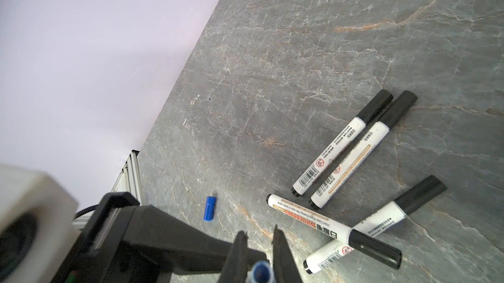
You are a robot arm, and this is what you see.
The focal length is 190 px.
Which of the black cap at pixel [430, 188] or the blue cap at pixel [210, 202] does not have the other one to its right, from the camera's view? the black cap
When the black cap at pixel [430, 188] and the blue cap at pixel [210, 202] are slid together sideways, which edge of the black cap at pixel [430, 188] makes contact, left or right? left
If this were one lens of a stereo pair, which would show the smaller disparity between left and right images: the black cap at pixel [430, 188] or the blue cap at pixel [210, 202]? the blue cap
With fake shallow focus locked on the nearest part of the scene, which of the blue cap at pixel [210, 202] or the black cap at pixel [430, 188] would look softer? the blue cap
